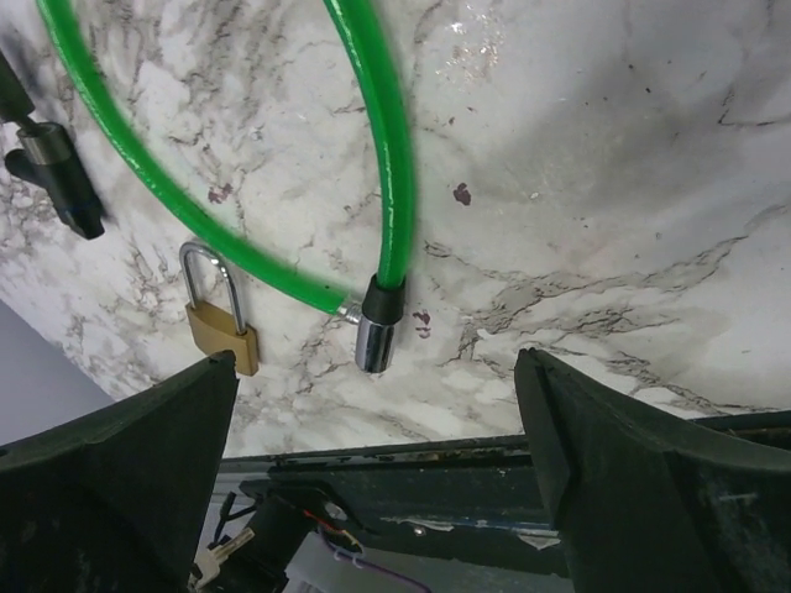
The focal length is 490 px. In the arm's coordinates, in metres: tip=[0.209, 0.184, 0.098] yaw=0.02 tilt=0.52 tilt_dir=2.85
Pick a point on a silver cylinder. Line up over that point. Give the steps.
Silver cylinder: at (375, 336)
Going straight down, the gripper lands at: (480, 231)
Gap right in the picture ≈ -0.043 m
Gap up in the picture ≈ -0.064 m
Picture right, in the arm's axes = (cos(yaw), sin(yaw)) = (cos(0.02), sin(0.02)) = (1.000, 0.020)
Picture up, in the arm's axes = (-sin(yaw), cos(yaw)) = (-0.020, 1.000)
Move = gap right × picture right + gap up × picture up = -0.043 × (1.000, 0.020) + (-0.064) × (-0.020, 1.000) = (-0.042, -0.065) m
Target = tip + move = (0.209, 0.184) + (-0.042, -0.065) = (0.167, 0.119) m
Length of the move = √((-0.042)² + (-0.065)²) = 0.077 m
Lined up before the move (within 0.02 m)? 0.077 ≥ 0.02, so no
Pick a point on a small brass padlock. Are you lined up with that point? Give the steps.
Small brass padlock: at (218, 330)
Going straight down, the gripper lands at: (480, 231)
Gap right in the picture ≈ -0.178 m
Gap up in the picture ≈ -0.124 m
Picture right, in the arm's axes = (cos(yaw), sin(yaw)) = (cos(0.02), sin(0.02)) = (1.000, 0.020)
Picture up, in the arm's axes = (-sin(yaw), cos(yaw)) = (-0.020, 1.000)
Move = gap right × picture right + gap up × picture up = -0.178 × (1.000, 0.020) + (-0.124) × (-0.020, 1.000) = (-0.176, -0.128) m
Target = tip + move = (0.209, 0.184) + (-0.176, -0.128) = (0.033, 0.056) m
Length of the move = √((-0.176)² + (-0.128)²) = 0.218 m
Lined up (within 0.02 m)? 0.218 ≥ 0.02, so no
